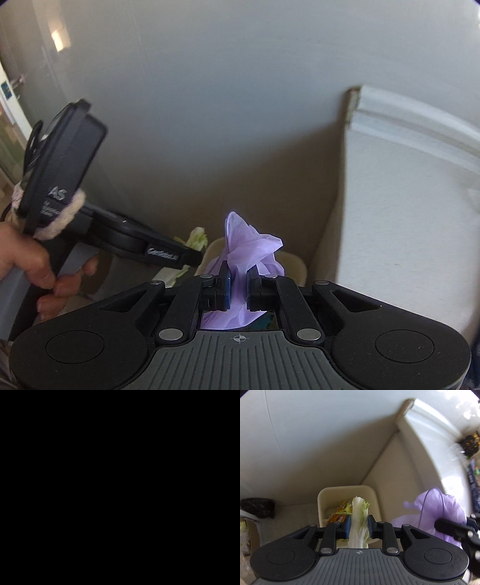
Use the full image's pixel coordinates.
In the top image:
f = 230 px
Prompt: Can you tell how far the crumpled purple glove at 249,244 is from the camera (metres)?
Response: ~0.129 m

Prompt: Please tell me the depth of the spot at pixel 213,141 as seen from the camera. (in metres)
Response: ~0.457 m

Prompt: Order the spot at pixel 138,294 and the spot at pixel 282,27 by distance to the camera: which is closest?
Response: The spot at pixel 138,294

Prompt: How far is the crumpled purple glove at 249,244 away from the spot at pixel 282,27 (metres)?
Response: ~0.284 m

